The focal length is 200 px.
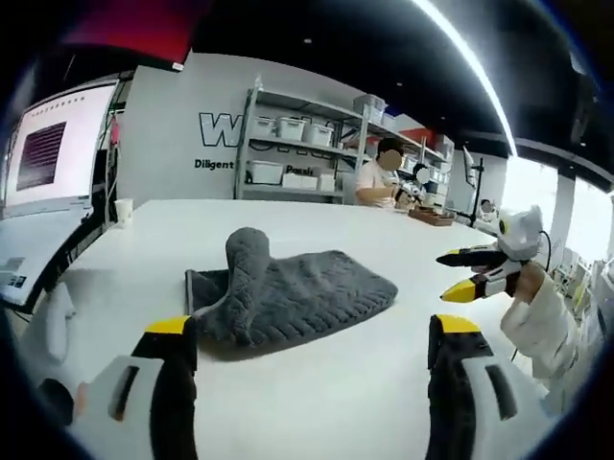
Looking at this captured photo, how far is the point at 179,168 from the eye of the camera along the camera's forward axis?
2062 millimetres

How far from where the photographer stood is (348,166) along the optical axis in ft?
9.66

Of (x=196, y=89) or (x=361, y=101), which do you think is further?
(x=361, y=101)

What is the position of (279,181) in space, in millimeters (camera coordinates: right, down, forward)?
(-379, -607, 2374)

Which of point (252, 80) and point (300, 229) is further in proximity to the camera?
point (252, 80)

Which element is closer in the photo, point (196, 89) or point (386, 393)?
point (386, 393)

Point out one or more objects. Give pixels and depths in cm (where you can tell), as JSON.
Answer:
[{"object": "person", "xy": [376, 182]}, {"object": "dark grey folded towel", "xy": [288, 297]}, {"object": "paper cup", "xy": [124, 210]}, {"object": "white table", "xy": [317, 402], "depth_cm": 15.0}, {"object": "laptop", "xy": [48, 163]}]

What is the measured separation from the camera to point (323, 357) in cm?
21.3

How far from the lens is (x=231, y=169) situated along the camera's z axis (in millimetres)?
2367

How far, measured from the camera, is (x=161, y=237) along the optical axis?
44.9 cm

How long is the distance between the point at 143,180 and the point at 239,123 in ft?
4.79

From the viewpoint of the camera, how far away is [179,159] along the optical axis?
202.9cm

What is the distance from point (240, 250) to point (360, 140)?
255.0cm

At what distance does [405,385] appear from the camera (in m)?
0.17

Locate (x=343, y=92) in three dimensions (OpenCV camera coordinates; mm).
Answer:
(539, -2301, 2746)

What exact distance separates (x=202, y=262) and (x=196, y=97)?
262.2 centimetres

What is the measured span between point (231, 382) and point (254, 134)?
2337 mm

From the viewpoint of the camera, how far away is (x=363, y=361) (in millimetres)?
210
